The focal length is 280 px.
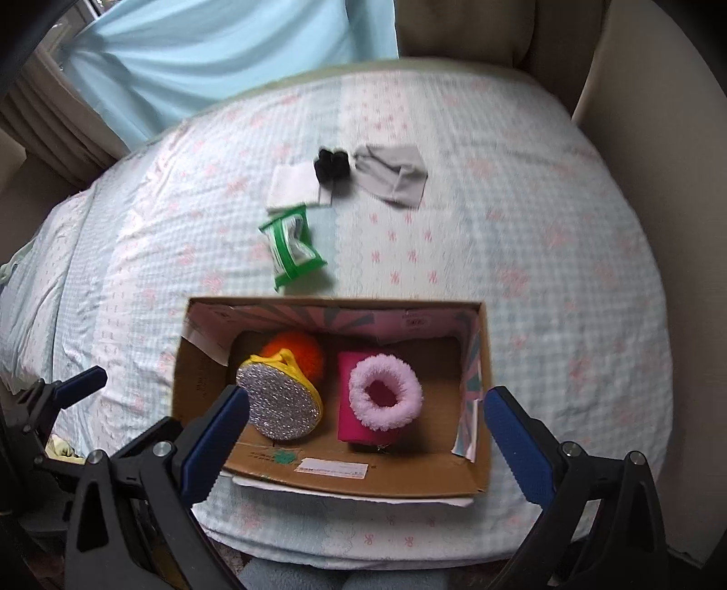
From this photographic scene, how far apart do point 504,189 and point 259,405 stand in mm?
434

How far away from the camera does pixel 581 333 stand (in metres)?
0.27

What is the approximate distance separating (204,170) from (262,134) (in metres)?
0.14

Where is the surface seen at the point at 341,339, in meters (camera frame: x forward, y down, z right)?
(0.314, 0.034, -0.025)

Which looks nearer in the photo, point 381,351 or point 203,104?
point 381,351

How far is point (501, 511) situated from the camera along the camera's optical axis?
0.23 m

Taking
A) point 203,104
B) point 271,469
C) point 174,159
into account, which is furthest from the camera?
point 203,104

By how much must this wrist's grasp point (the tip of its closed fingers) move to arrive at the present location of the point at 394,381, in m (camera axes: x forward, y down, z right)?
(0.095, 0.022, 0.024)

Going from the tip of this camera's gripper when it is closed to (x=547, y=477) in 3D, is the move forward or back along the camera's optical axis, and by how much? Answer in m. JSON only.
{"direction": "back", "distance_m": 0.072}

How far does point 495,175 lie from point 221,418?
0.44m

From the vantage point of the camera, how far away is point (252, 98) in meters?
0.52

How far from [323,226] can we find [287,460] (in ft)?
0.99

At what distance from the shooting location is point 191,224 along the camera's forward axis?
16.74 inches

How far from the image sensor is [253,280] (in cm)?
37.1

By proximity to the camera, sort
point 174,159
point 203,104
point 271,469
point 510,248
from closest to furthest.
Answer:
point 271,469 → point 510,248 → point 174,159 → point 203,104

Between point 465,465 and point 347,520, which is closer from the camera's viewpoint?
point 465,465

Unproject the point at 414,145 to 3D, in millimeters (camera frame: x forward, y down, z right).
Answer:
(396, -270, 83)

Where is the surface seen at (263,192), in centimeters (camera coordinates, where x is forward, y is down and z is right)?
(41.6, -19.6, -16.7)

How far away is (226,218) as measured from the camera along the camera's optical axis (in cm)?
41.3

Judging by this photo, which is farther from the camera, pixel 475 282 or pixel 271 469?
pixel 475 282

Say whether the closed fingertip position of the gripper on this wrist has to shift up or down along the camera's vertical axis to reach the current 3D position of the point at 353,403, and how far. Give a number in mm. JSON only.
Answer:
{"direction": "down", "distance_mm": 39}

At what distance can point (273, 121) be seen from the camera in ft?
1.55

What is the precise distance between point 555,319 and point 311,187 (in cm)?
39.1

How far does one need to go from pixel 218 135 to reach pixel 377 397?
2.177ft

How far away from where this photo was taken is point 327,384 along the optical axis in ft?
1.00

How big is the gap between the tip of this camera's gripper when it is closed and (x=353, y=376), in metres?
0.10

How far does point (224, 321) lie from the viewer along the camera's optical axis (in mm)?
310
